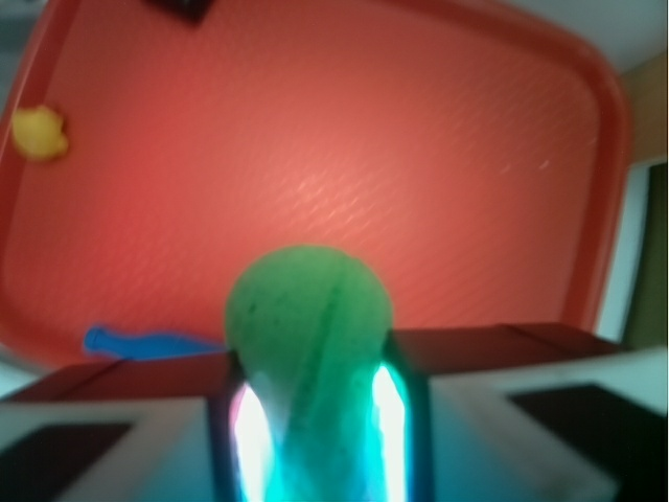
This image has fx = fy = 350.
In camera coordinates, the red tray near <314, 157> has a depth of 23.2 cm.
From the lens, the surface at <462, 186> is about 23.7 cm away.
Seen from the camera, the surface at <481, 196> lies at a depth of 23.7 cm.
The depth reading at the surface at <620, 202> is 22.5 cm.
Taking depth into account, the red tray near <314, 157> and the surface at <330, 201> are 3.2 cm apart.
